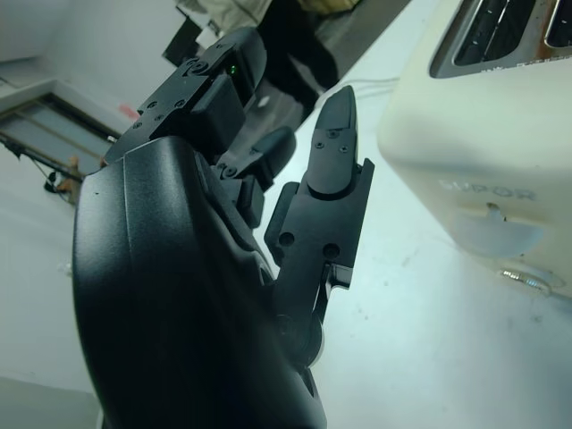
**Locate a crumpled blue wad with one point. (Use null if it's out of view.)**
null

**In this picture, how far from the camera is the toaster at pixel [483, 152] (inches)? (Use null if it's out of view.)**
About 3.8 inches

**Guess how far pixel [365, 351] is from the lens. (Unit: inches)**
About 9.5 inches

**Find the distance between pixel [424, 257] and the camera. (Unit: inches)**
About 9.5 inches

